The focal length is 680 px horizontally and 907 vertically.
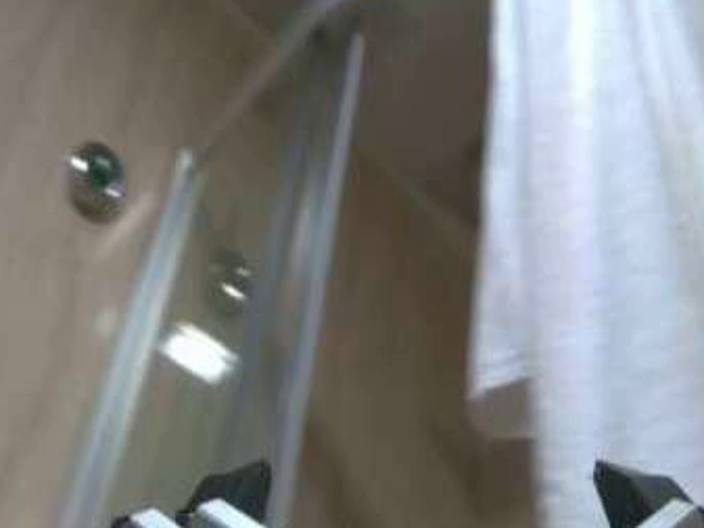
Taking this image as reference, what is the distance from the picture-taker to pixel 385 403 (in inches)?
56.35

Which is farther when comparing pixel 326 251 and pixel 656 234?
pixel 326 251

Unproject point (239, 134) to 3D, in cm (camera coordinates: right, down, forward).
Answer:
(-18.7, -16.3, 115.2)

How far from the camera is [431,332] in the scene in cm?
159.6

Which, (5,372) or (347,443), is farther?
(347,443)

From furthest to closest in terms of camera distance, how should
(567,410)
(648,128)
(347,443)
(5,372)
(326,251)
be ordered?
(347,443)
(5,372)
(326,251)
(648,128)
(567,410)

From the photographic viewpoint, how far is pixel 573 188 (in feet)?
1.855

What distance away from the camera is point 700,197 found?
20.18 inches

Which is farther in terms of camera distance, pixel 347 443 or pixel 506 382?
pixel 347 443

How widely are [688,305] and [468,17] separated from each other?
0.984 metres

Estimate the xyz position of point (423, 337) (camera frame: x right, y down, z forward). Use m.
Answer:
(0.166, 0.126, 1.572)

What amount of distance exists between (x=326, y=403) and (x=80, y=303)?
48.3 cm

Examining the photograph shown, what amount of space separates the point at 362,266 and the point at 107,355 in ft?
1.991

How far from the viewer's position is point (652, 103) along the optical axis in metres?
0.562

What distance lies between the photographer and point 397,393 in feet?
4.815

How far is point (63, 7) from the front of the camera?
119.6 cm

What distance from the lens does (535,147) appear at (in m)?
0.612

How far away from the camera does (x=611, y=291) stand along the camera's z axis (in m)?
0.495

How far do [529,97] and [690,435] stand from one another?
31.8 centimetres

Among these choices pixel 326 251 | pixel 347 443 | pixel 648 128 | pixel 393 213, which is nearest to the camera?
pixel 648 128

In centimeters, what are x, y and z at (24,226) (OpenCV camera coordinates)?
(-48.4, -4.2, 104.1)

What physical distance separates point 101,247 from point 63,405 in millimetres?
205

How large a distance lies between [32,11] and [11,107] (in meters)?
0.150
